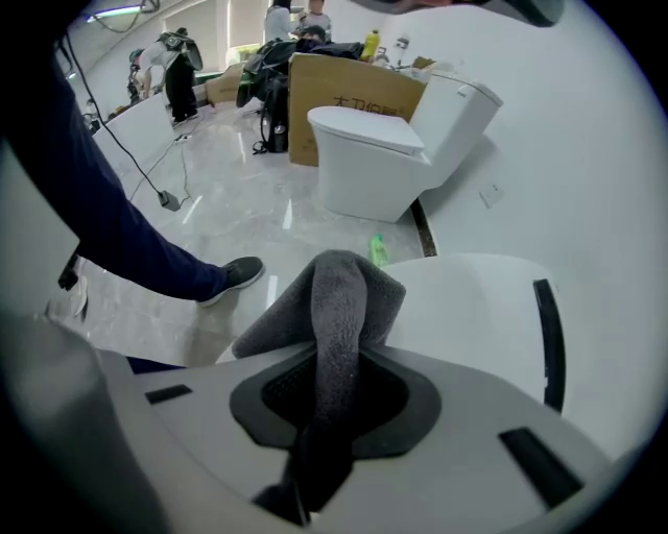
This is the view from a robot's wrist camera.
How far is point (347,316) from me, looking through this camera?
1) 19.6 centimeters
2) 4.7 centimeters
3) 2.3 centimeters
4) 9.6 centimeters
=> 4
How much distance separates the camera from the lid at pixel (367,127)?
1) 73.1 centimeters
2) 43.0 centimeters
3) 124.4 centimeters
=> 2
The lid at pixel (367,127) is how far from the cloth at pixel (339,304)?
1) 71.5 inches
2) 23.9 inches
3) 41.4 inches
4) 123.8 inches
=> 2
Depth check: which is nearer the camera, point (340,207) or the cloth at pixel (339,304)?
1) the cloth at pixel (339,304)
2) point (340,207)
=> 1
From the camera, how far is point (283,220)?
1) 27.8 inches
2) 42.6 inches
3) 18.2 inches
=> 1
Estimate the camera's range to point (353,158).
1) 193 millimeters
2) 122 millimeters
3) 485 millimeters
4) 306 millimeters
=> 3
